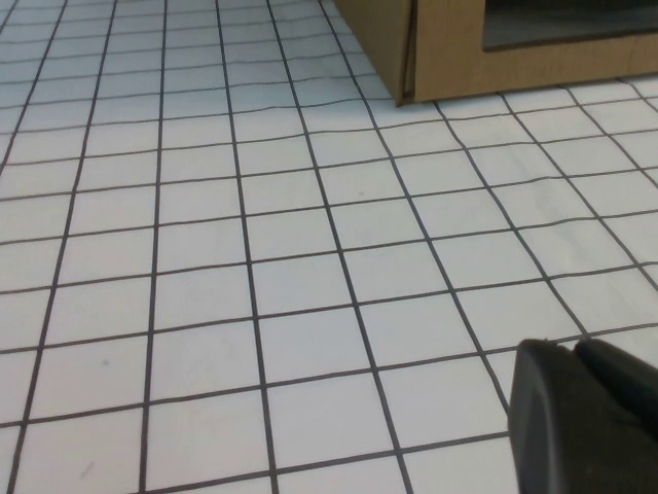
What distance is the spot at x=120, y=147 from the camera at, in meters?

roughly 0.403 m

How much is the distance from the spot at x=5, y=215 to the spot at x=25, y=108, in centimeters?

roughly 12.6 cm

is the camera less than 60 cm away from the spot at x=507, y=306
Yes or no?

yes

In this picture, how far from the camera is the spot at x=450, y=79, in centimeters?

roughly 42.4 cm

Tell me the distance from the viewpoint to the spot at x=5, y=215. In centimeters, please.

roughly 35.2 cm

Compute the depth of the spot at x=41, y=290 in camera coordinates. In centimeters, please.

roughly 30.7 cm

